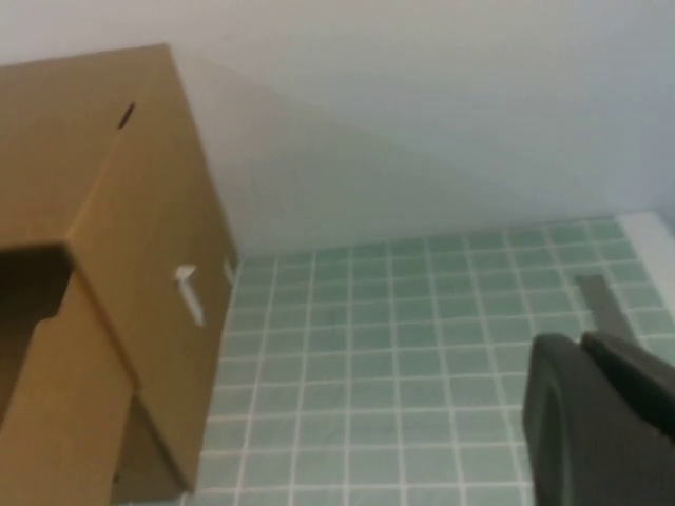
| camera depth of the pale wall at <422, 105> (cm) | 68.7 |
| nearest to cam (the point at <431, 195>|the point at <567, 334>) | point at <567, 334> |
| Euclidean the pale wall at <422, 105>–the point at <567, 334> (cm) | 28.1 |
